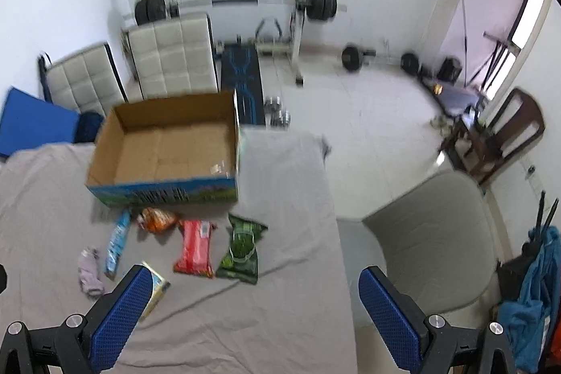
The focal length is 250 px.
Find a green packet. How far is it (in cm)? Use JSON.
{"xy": [238, 263], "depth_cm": 41.0}
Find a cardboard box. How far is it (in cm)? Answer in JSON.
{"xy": [160, 151], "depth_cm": 53.8}
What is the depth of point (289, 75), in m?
1.763
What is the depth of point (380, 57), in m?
1.933
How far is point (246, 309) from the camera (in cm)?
38.3
